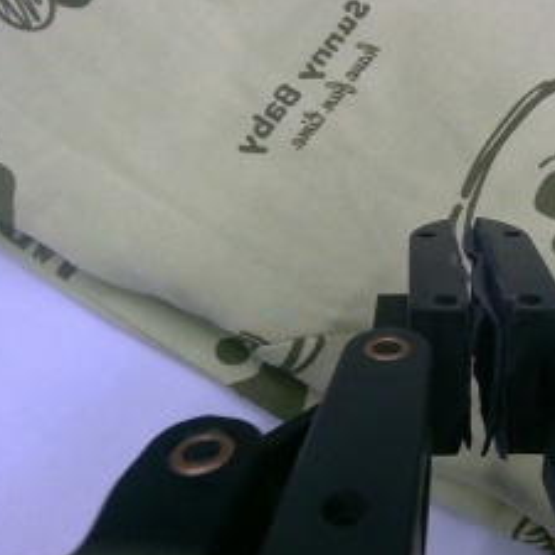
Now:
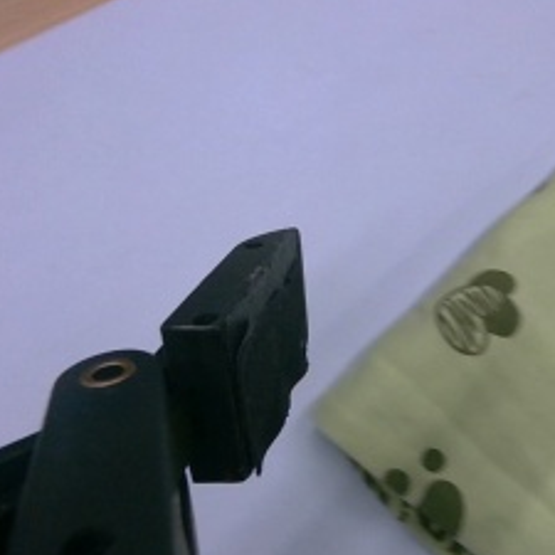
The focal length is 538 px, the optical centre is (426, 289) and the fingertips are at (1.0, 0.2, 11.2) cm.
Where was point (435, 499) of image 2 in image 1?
out of view
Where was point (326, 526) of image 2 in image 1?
out of view
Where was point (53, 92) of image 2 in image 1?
out of view
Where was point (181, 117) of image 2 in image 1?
out of view
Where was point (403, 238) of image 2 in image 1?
out of view
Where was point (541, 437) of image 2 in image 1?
[124, 110]
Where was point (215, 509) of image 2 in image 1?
out of view
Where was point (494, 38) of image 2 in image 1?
out of view
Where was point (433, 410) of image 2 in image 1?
out of view
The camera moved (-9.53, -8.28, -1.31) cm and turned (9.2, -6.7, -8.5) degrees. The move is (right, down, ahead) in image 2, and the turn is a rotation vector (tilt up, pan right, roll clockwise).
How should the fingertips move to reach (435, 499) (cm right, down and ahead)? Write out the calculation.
Same point in image 1: out of view, so can't triangulate
Depth ≈ 16.2 cm
Right of the camera = (x - centre x) · depth / focal length = (435 - 426) · 16.2 / 538 = 0.3 cm
Down from the camera = (y - centre y) · depth / focal length = (499 - 289) · 16.2 / 538 = 6.3 cm
From the fingertips = (right, down, depth) - fingertips = (0.3, 6.3, 16.2) - (1.0, 0.2, 11.2) = (-0.7, 6.1, 5.0) cm
If I closed now, would that point be between the fingertips? no
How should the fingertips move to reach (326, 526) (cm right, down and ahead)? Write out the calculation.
Same point in image 1: out of view, so can't triangulate
Depth ≈ 16.1 cm
Right of the camera = (x - centre x) · depth / focal length = (326 - 426) · 16.1 / 538 = -3.0 cm
Down from the camera = (y - centre y) · depth / focal length = (526 - 289) · 16.1 / 538 = 7.1 cm
From the fingertips = (right, down, depth) - fingertips = (-3.0, 7.1, 16.1) - (1.0, 0.2, 11.2) = (-4.0, 6.9, 4.9) cm
If I closed now, would that point be between the fingertips? no
